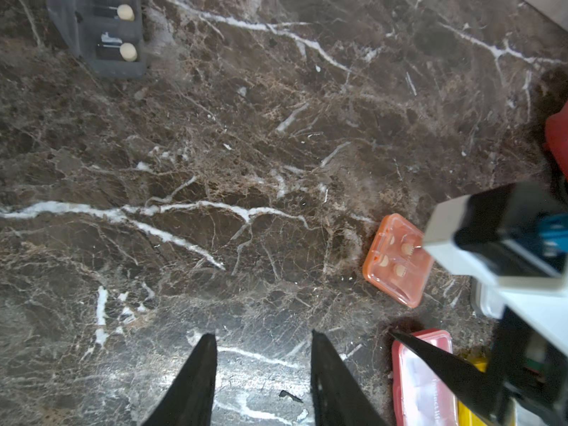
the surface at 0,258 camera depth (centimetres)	14.3
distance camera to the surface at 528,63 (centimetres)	36.8
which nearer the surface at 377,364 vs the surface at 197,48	surface at 197,48
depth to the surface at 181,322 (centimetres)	18.3
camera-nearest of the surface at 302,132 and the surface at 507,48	surface at 302,132
